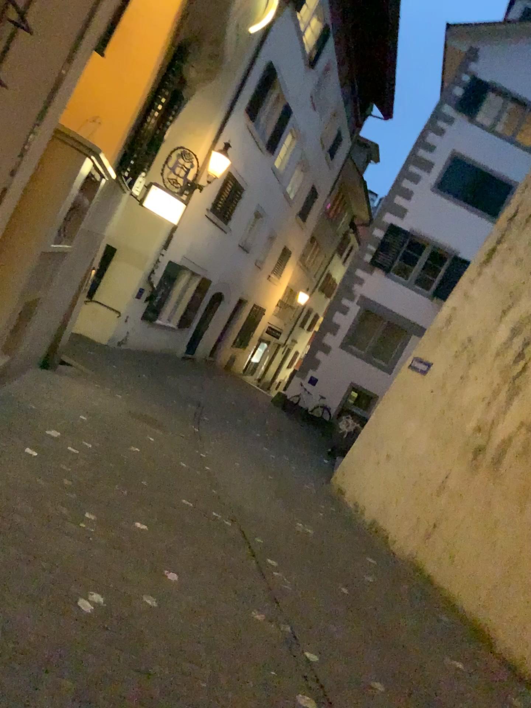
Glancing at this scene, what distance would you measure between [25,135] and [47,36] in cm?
41

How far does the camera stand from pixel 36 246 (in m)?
4.53

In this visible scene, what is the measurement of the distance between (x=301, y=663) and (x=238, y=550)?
152 cm

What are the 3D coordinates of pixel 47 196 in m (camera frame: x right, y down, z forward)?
(-1.60, -1.10, 4.33)

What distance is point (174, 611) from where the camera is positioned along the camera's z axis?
3045 mm

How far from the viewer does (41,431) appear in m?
4.91

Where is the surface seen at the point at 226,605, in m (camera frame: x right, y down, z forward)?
(-0.22, 1.52, 3.47)

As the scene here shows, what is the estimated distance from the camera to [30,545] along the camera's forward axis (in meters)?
2.92

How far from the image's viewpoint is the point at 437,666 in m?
4.08

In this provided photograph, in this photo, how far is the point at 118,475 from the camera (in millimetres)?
4867

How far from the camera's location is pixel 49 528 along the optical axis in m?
3.24

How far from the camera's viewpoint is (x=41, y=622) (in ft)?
7.62

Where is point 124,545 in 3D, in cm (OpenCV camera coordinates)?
(-85, 120, 357)

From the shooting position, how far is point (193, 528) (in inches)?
182
